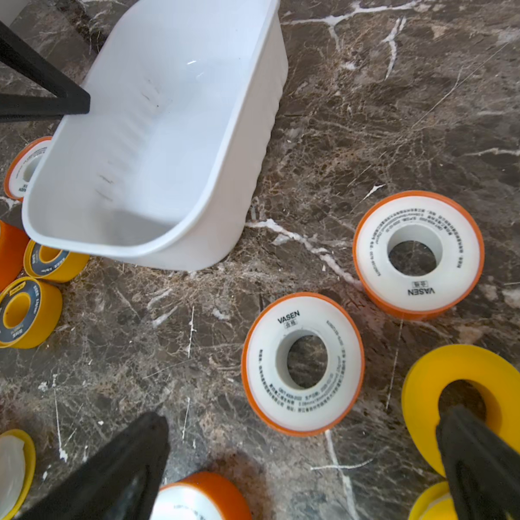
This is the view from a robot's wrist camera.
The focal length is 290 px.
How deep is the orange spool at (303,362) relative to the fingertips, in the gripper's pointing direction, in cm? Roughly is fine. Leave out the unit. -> 8
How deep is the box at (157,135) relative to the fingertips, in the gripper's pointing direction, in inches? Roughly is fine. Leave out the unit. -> 10
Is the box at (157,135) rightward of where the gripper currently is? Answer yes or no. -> No
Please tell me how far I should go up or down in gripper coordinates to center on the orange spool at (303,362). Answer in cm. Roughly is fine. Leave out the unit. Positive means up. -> -5
